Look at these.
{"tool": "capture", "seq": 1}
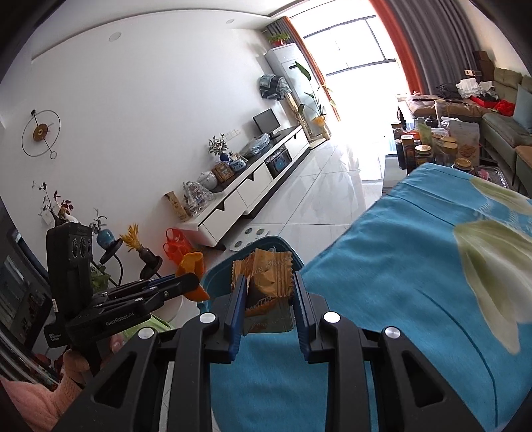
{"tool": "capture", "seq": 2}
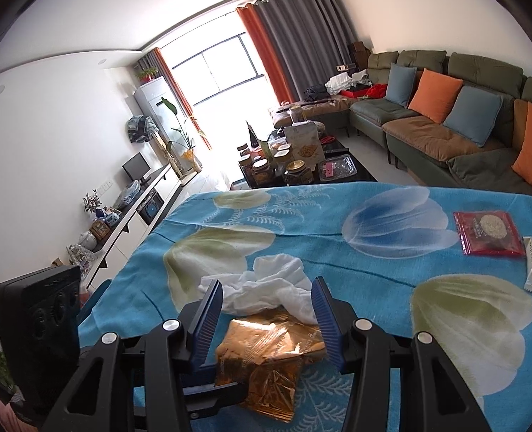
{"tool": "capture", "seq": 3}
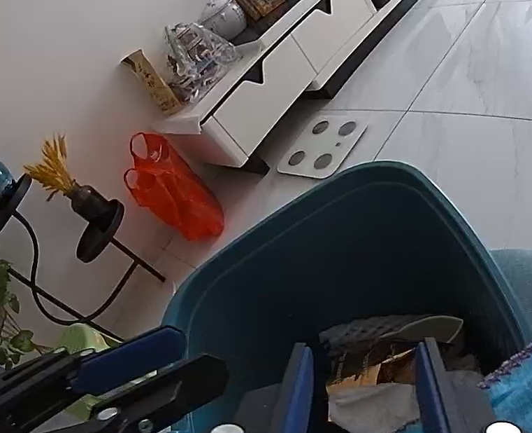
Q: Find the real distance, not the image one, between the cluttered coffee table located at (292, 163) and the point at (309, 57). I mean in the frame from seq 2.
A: 2988 mm.
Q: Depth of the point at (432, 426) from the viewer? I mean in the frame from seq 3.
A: 80 mm.
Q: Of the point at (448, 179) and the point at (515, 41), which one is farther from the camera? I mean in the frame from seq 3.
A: The point at (515, 41).
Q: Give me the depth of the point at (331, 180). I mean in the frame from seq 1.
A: 1874 mm.
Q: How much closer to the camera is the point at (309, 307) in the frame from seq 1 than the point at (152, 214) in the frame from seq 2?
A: 2091 mm.
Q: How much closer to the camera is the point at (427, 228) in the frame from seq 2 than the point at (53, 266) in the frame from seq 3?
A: 1343 mm.
